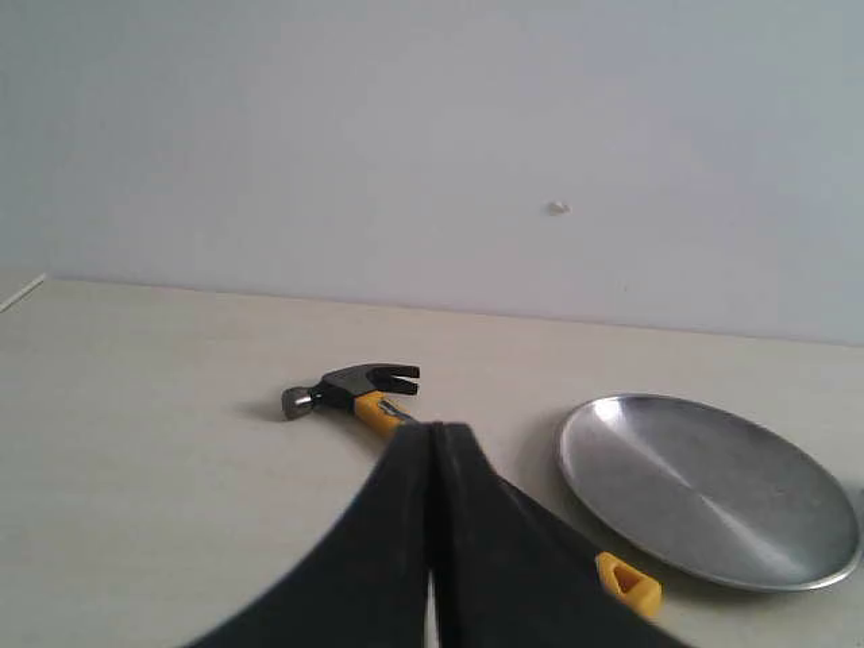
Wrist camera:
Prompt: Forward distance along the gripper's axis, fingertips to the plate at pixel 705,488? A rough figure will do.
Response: 0.30 metres

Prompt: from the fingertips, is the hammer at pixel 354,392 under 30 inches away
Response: yep

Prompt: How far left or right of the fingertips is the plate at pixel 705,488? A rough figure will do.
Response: 0.19 metres to the right

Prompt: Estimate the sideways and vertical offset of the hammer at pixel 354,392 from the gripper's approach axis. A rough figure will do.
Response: 0.06 metres to the left and 0.18 metres down

